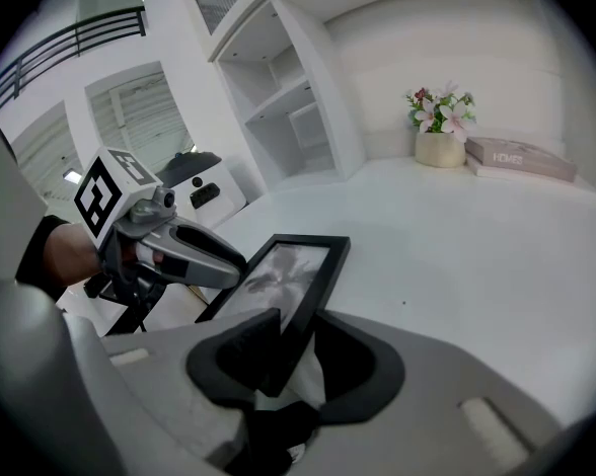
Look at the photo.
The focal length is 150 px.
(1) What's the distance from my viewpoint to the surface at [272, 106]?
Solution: approximately 34.2 cm
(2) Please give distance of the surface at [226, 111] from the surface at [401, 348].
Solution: approximately 114.3 cm
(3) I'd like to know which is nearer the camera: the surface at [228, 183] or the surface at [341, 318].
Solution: the surface at [341, 318]
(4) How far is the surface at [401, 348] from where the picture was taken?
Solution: approximately 5.0 cm
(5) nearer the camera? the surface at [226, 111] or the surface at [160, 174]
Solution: the surface at [160, 174]
